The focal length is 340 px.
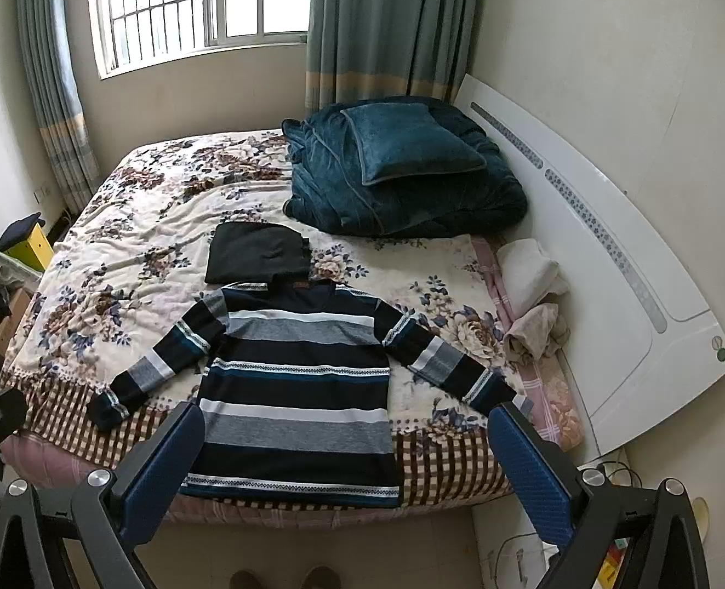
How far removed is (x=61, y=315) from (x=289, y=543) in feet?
3.53

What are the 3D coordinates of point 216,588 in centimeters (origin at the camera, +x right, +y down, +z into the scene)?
(-47.3, 96.3, 73.0)

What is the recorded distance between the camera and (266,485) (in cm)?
59.1

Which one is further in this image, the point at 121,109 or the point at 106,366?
the point at 121,109

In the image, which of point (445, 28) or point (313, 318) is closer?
point (313, 318)

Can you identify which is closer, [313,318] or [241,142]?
[313,318]

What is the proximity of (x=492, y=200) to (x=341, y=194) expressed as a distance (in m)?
0.54

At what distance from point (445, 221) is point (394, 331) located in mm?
493

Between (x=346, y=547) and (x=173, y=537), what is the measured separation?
0.61 metres

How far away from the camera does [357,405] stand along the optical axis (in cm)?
74.2

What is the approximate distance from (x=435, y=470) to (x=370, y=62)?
187.9cm

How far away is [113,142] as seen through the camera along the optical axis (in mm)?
1705

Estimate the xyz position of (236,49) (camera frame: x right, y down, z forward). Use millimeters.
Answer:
(-699, -1419, 1490)

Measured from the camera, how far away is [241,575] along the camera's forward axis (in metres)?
0.76

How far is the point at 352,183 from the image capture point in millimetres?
1109

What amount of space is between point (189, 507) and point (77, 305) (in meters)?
0.76

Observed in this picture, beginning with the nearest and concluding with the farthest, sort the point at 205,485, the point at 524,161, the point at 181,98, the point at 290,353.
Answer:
the point at 205,485 → the point at 290,353 → the point at 524,161 → the point at 181,98

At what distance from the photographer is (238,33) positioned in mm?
1515

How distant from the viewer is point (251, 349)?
799 mm

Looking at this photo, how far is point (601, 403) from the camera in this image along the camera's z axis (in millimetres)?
776

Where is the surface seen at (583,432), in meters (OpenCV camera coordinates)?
(0.667, 0.401, 0.805)

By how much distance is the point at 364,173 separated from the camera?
1.07 m

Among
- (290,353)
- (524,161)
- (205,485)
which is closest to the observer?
(205,485)
